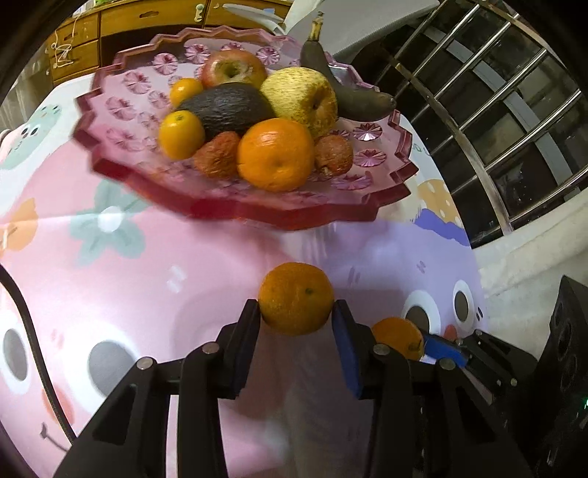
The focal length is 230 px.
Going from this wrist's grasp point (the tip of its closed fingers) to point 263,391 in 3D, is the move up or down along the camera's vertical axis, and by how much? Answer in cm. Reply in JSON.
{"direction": "down", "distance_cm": 5.5}

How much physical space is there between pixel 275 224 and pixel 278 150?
0.052 metres

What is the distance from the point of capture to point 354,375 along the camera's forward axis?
0.233ft

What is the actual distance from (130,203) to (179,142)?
62 mm

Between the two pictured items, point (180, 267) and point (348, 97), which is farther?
point (348, 97)

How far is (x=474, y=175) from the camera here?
1.141 feet

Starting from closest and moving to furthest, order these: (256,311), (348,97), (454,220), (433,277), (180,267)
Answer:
(256,311) → (180,267) → (348,97) → (433,277) → (454,220)

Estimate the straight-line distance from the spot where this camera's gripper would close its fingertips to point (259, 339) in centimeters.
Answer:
3.0

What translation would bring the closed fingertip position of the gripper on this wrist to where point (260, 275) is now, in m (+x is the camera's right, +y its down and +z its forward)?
(-0.021, -0.017, 0.020)

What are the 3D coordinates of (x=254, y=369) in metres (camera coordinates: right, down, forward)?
(-0.023, 0.075, 0.126)

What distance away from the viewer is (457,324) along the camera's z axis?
0.681 ft

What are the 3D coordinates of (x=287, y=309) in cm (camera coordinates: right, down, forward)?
(-0.2, 2.8, 10.6)

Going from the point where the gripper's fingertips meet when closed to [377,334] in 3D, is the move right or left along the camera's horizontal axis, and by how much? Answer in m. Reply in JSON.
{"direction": "right", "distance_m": 0.057}

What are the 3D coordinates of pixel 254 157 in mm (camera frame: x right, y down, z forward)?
(-21, -51, 116)

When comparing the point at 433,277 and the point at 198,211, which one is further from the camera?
the point at 433,277

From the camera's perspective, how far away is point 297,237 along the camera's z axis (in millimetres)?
171

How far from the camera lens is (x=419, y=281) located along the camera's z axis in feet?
0.670

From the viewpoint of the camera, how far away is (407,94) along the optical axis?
46.9 centimetres

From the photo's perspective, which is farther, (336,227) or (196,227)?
(336,227)

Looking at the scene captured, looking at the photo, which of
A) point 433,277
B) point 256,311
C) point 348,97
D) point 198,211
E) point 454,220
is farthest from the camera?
point 454,220

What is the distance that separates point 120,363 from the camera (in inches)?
3.77

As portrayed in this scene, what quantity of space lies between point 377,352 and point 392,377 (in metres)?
0.014

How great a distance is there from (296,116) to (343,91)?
65 millimetres

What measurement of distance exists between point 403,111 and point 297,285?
2.139 feet

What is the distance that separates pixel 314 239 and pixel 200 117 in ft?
0.413

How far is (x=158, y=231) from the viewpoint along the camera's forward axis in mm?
135

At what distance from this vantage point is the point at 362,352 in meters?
0.077
